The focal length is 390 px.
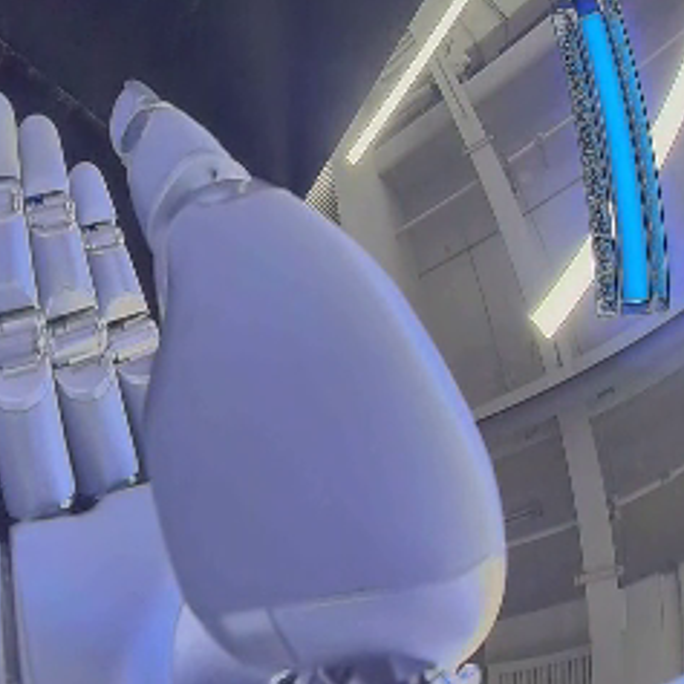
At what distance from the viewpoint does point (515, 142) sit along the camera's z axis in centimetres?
276.2

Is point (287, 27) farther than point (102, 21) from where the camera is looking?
Yes

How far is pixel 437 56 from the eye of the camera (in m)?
2.75

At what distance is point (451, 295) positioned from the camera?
295.4cm

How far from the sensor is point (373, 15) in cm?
114.0

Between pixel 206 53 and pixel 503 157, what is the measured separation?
2.52 m

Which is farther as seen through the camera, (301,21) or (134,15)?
(301,21)

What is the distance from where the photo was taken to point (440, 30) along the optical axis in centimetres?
234.4

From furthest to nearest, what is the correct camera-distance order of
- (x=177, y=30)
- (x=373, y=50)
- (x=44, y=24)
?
1. (x=373, y=50)
2. (x=177, y=30)
3. (x=44, y=24)

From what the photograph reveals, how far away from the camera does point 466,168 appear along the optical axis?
282.2 centimetres

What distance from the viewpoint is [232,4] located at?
83.9 centimetres

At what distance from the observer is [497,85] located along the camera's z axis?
2876 mm

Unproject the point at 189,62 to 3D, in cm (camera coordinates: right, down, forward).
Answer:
(-38.9, -60.9, 88.0)

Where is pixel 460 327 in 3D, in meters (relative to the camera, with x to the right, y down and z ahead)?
(0.868, -0.063, 2.890)

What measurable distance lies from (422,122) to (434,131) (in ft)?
0.37

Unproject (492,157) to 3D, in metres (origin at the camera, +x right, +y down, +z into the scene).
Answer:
(1.041, -0.909, 2.452)

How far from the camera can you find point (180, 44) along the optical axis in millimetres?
829

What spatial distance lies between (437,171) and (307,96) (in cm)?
197.4

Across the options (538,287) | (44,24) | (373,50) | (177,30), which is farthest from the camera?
(538,287)

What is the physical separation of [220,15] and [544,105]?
272.8 cm

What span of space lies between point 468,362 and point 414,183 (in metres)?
1.15

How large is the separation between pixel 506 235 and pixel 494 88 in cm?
129.5
